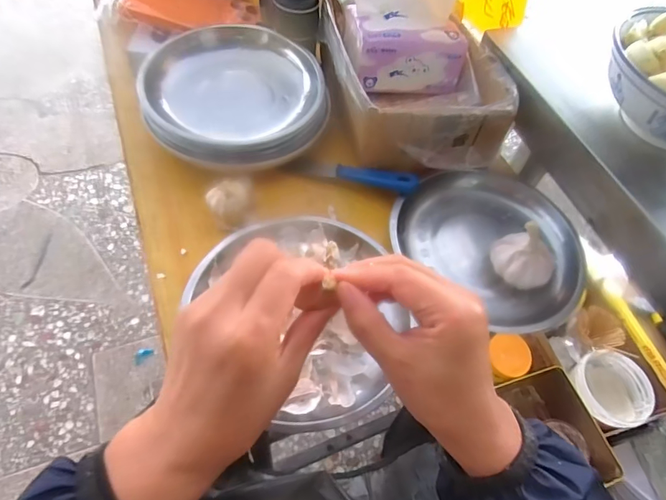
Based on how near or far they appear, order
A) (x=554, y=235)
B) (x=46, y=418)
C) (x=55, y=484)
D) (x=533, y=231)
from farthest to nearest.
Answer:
(x=46, y=418) > (x=554, y=235) > (x=533, y=231) > (x=55, y=484)

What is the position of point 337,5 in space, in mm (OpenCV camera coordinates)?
(5, -281, 499)

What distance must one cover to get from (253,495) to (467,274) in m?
0.34

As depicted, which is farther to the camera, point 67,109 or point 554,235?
point 67,109

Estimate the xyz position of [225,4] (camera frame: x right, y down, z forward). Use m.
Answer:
(-0.138, -0.316, 0.562)

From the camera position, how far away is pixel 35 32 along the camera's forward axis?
5.123 feet

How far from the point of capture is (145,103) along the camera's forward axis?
43.2 cm

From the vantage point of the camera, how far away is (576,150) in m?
0.38

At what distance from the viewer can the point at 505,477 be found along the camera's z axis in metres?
0.24

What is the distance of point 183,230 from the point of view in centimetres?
41.4

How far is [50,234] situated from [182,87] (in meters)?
0.94

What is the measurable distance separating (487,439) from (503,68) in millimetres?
358

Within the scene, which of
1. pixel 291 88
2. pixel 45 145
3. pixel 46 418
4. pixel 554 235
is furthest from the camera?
pixel 45 145

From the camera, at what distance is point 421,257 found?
418mm

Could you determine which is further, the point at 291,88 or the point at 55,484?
the point at 291,88

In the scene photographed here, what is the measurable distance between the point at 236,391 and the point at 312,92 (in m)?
0.34

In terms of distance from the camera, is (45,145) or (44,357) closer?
(44,357)

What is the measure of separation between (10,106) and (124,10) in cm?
120.8

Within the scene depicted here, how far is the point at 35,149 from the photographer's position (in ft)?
4.29

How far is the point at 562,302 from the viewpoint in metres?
0.40

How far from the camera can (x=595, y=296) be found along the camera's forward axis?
2.663ft

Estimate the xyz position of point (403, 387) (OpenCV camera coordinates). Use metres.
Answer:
(0.038, 0.074, 0.239)

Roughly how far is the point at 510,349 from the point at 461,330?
0.62m
